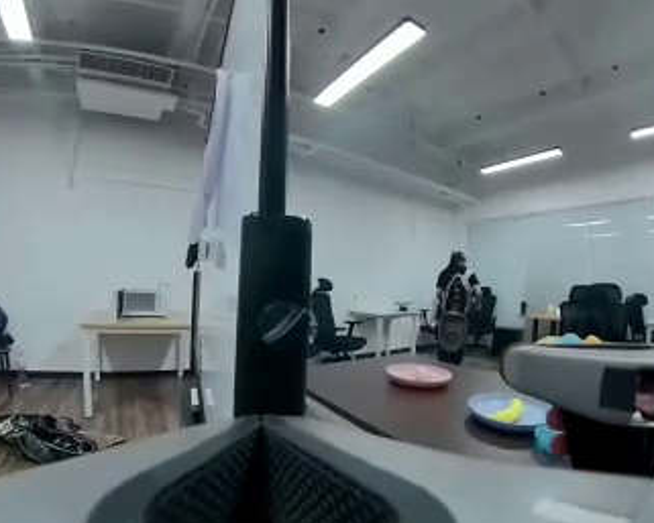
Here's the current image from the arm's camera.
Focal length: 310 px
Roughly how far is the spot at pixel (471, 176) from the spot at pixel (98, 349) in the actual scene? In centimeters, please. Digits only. 675
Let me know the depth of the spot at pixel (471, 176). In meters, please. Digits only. 5.97
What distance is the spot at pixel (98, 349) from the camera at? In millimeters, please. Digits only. 2482
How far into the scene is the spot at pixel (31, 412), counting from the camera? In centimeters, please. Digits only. 149
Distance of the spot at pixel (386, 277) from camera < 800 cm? Yes
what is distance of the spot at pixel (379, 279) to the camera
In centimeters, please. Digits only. 475
